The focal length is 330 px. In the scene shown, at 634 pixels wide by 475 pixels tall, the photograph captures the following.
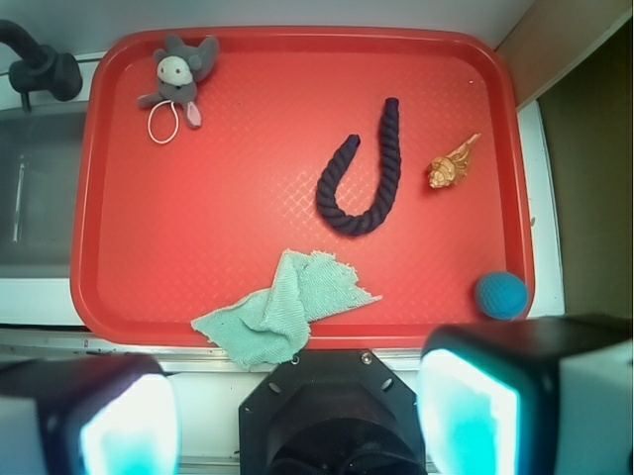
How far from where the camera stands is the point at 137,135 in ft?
1.035

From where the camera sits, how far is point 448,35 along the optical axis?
31.7 centimetres

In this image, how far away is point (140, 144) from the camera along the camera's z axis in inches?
12.38

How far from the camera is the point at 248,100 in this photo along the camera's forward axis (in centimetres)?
32.1

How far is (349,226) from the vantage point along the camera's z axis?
295 millimetres

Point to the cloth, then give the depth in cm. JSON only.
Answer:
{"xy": [282, 308], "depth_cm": 28.1}

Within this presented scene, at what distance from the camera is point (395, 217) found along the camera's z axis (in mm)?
308

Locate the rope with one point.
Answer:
(390, 158)

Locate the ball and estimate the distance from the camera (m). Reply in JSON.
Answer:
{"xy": [501, 293], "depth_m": 0.269}

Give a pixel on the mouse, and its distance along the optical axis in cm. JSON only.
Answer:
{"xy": [178, 75], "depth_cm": 29.8}

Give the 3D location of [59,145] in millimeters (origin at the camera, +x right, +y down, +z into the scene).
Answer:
(-245, -98, 315)

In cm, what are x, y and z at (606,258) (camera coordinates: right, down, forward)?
(27.0, 1.5, 26.4)

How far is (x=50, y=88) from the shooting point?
303 millimetres

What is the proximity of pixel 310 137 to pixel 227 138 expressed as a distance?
8.1cm

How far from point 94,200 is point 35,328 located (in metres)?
0.138

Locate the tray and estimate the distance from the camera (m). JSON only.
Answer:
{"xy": [198, 246], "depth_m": 0.304}

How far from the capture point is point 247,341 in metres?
0.278

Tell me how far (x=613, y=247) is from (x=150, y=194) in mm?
422

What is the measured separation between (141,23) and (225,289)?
280mm

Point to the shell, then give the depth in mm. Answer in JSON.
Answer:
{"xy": [450, 166], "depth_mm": 286}
